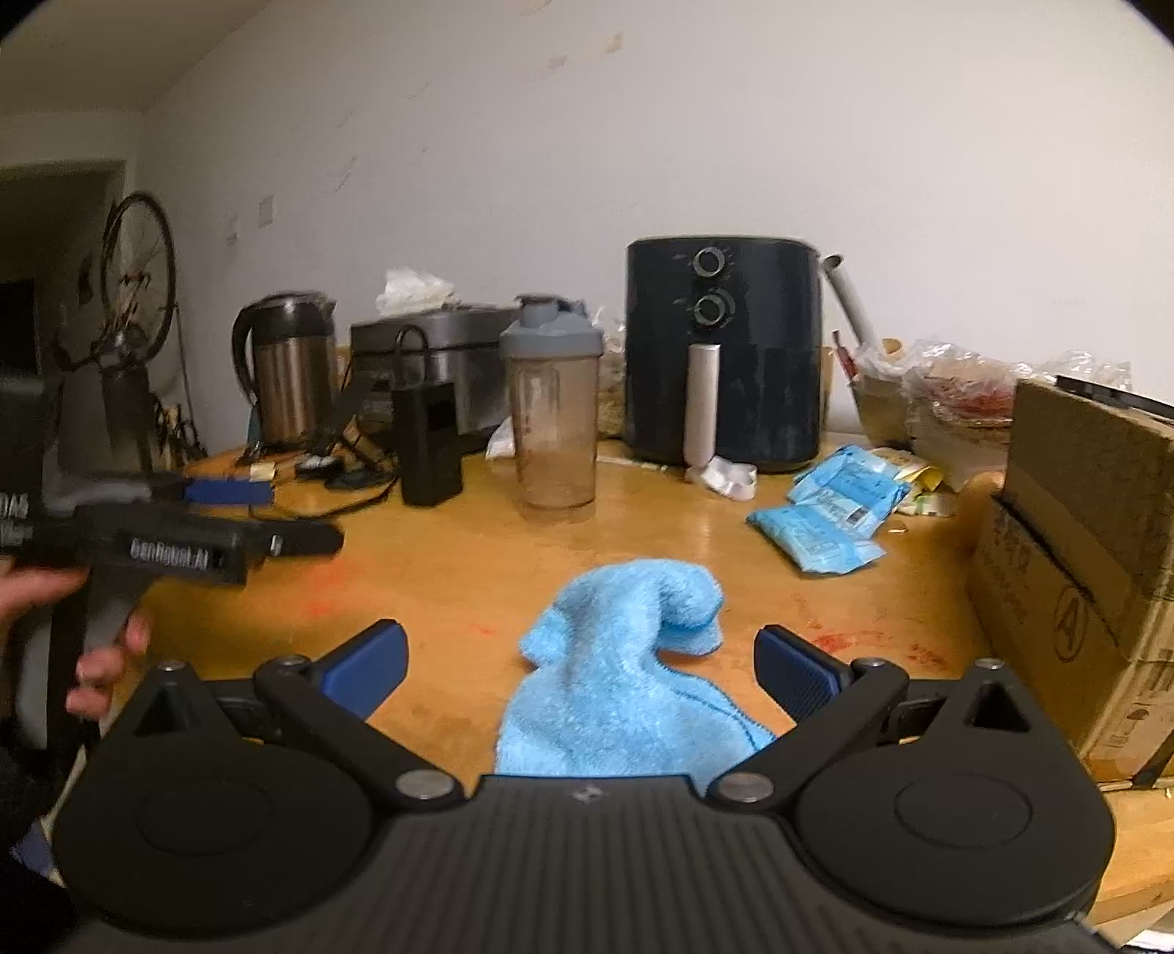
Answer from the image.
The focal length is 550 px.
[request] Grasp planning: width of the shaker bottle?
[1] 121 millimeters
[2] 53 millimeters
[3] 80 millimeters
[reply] 3
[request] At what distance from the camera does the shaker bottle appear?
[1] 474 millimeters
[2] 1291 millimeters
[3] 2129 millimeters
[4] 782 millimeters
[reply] 1
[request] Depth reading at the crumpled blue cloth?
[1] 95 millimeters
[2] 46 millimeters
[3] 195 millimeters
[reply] 3
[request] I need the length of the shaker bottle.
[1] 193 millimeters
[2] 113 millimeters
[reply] 1
